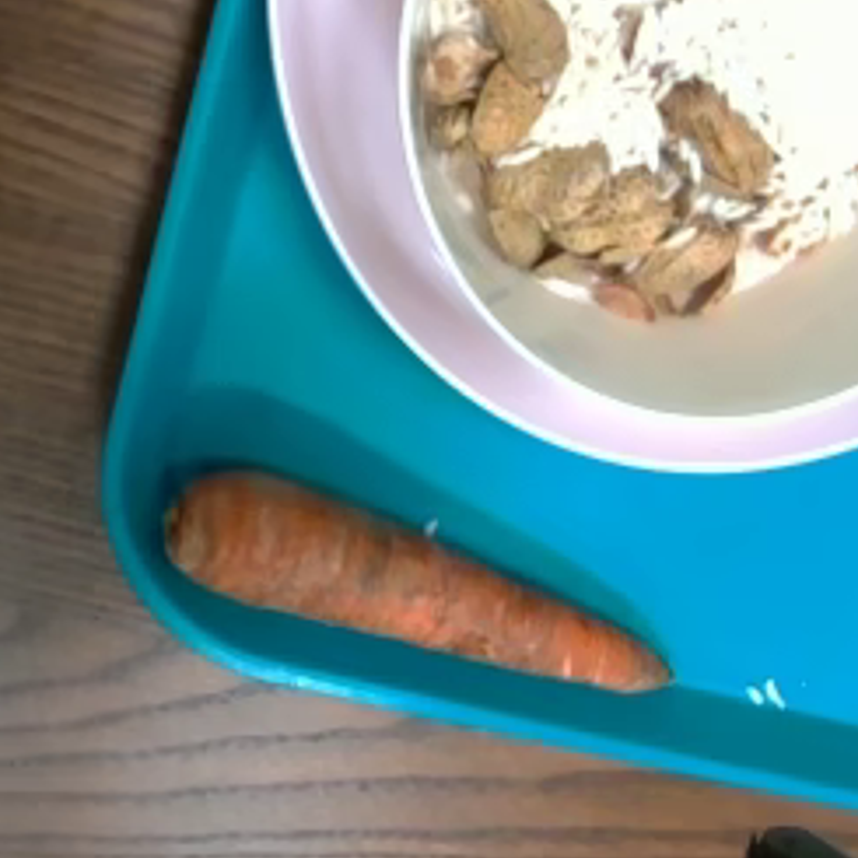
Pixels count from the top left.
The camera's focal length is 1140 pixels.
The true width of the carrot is 2.2 cm.
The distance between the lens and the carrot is 22.9 cm.
